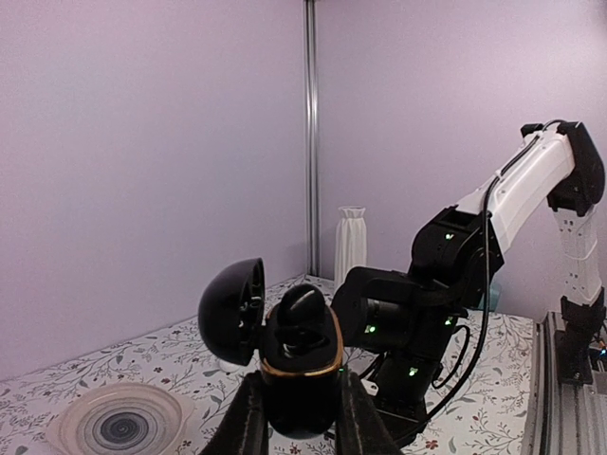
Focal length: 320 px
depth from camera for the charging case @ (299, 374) 7.3 centimetres
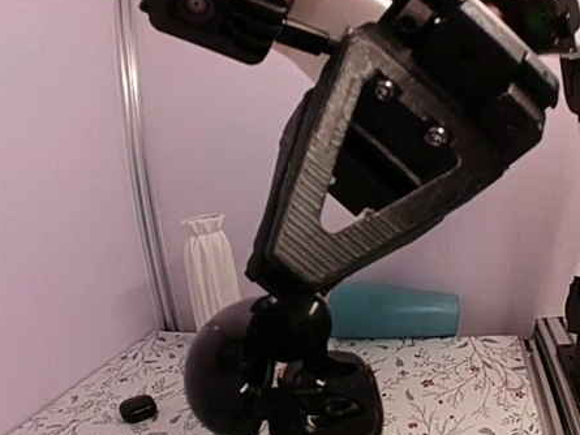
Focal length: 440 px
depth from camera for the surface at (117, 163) 83.6 centimetres
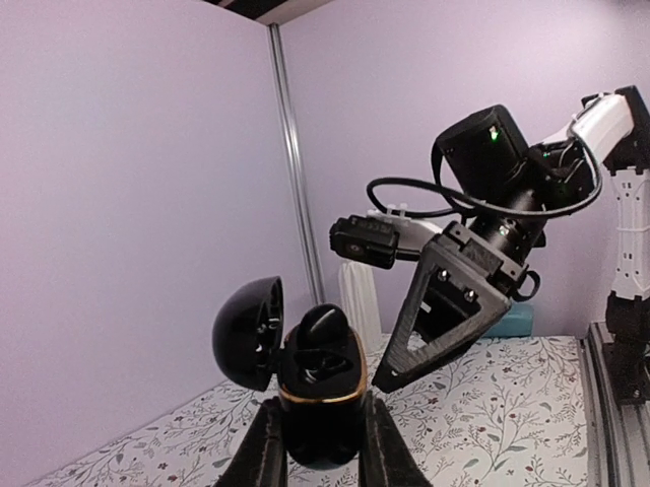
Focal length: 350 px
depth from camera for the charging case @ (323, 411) 7.2 centimetres
